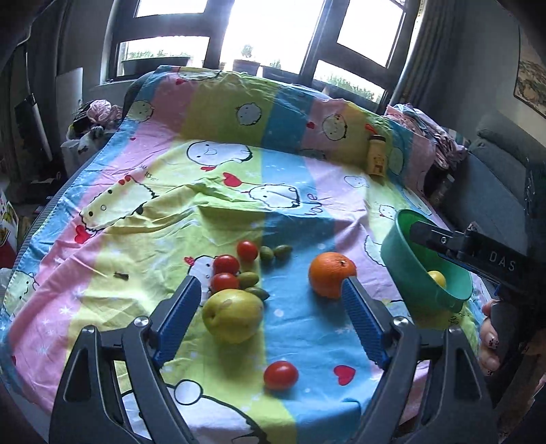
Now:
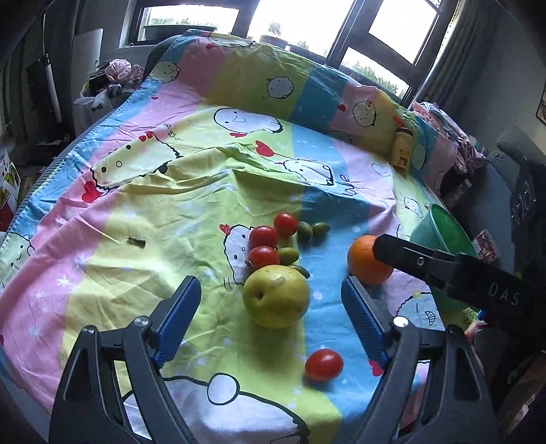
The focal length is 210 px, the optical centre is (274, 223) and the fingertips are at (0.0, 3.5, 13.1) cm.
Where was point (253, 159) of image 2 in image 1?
[219, 192]
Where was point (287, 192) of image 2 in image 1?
[248, 220]
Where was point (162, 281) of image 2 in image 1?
[141, 307]
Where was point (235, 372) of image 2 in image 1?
[200, 379]
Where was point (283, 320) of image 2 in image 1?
[236, 336]
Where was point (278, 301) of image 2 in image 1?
[228, 320]
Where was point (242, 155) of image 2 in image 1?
[209, 189]
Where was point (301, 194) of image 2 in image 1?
[262, 220]
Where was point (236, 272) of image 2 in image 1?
[201, 296]
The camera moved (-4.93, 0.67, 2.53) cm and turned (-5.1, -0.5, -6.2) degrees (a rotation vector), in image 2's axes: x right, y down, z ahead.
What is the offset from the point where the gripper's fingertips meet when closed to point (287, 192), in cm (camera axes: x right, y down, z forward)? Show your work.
In image 1: (248, 220)
Lens distortion: small
Without the rotation = (248, 220) rotated by (5.1, 0.5, 6.2) degrees = (251, 199)
Shift in x = 251 - 287 = -36 px
Pixels from centre = 251 - 274 = -23 px
Depth = (focal length * move right - pixels from centre * move ahead) / shift = (210 * (-4.93) - (-23) * 2.53) / (-36) = (-1035.3 - (-58.19)) / (-36) = -977.11 / (-36) = 27.1 cm
Right of the camera = (x - centre x) * depth / focal length = (287 - 274) * 27.1 / 210 = 1.7 cm
Down from the camera = (y - centre y) * depth / focal length = (192 - 223) * 27.1 / 210 = -4.0 cm
Offset = (right, down, depth) - fingertips = (1.7, -4.0, 27.1) - (0.0, 3.5, 13.1) = (1.7, -7.5, 14.0) cm
Between the fingers? no
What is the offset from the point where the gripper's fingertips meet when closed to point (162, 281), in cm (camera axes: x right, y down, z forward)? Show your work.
In image 1: (141, 307)
Lens distortion: too large to triangulate
Depth by eye ≈ 15.5 cm
Right of the camera ≈ -9.4 cm
Down from the camera ≈ 4.9 cm
Offset = (right, down, depth) - fingertips = (-9.4, 4.9, 15.5) - (0.0, 3.5, 13.1) = (-9.4, 1.4, 2.4) cm
Between the fingers? no
